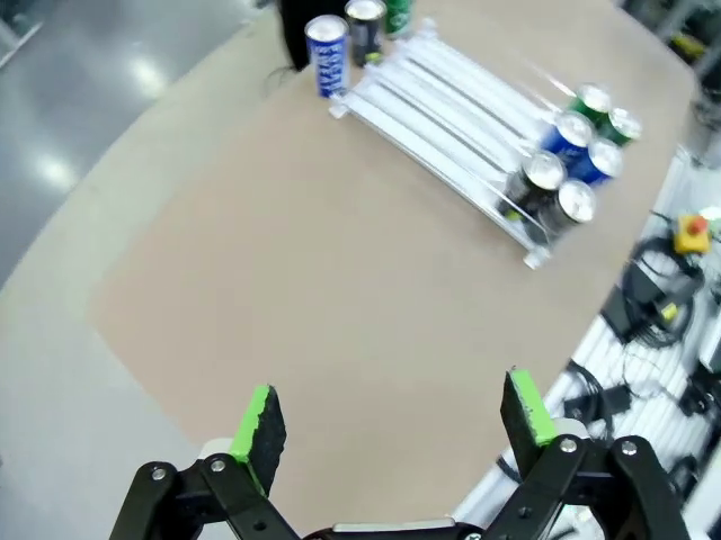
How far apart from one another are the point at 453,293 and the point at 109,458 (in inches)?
59.62

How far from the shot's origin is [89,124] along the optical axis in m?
1.584

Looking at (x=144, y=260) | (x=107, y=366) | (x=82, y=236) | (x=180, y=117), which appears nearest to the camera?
(x=144, y=260)

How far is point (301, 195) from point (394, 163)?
139 mm

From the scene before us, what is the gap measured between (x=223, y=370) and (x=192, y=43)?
1.864 metres

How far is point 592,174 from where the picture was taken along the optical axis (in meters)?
0.435

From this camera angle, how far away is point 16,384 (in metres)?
1.318

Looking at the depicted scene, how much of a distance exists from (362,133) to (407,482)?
1.603 ft

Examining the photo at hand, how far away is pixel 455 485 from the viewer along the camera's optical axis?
48.0 centimetres

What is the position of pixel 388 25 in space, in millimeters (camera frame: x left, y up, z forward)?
(-46, 409, 580)

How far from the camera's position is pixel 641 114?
0.597 metres

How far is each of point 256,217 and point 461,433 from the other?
0.400 metres

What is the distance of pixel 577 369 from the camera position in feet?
2.064

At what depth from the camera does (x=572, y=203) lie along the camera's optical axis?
16.70 inches

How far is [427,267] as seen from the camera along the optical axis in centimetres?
53.5

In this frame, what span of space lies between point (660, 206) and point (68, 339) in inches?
79.52

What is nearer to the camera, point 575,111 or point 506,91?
point 575,111

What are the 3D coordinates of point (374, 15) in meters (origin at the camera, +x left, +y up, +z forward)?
(-0.020, 0.365, 0.492)

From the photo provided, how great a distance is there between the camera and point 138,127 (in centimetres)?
157.3

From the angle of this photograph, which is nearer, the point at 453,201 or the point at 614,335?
the point at 453,201

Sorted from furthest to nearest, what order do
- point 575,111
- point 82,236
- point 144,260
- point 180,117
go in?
point 180,117, point 82,236, point 144,260, point 575,111

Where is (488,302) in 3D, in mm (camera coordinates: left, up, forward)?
(-171, -36, 527)

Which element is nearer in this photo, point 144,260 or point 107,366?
point 144,260
